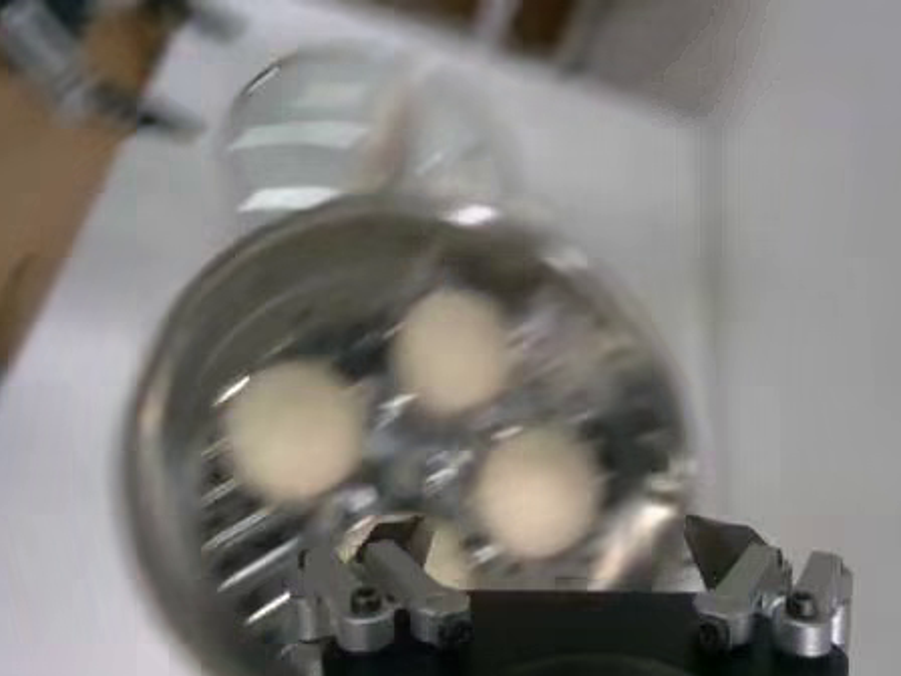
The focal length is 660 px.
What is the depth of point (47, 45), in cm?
37.6
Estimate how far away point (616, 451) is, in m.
0.395
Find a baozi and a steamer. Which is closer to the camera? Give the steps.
Baozi: pixel (447, 347), depth ≈ 39.3 cm
Steamer: pixel (163, 431), depth ≈ 34.7 cm
Depths: 34.7 < 39.3
Closer: steamer
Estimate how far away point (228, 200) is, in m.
0.603
